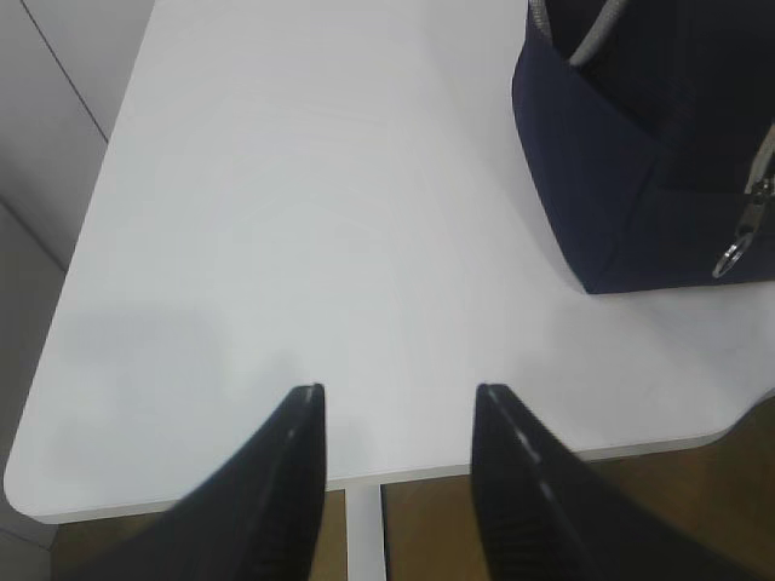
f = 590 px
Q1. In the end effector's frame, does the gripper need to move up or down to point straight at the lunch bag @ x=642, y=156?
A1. Up.

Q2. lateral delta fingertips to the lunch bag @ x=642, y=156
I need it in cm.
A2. Right: 11.3 cm.

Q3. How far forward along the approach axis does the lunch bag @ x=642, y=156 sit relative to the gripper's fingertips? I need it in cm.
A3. 17.7 cm.

